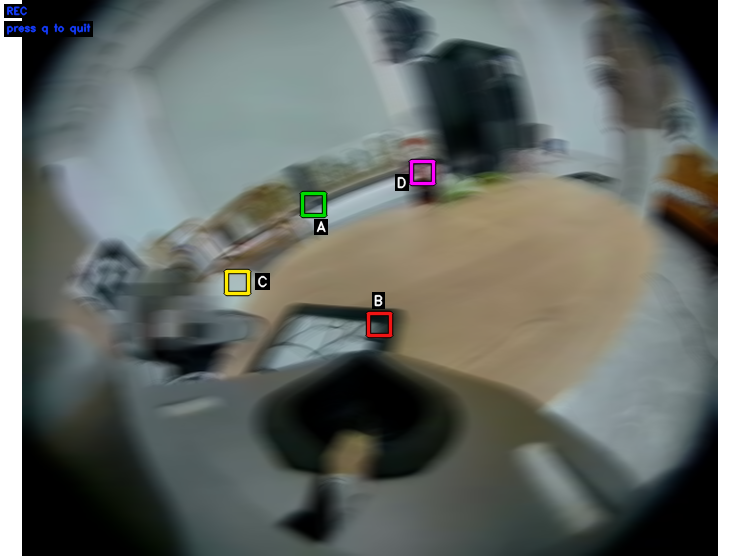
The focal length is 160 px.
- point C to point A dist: 807 mm
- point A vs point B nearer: point B
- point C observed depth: 619 mm
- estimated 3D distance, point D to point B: 342 mm
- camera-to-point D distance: 326 mm
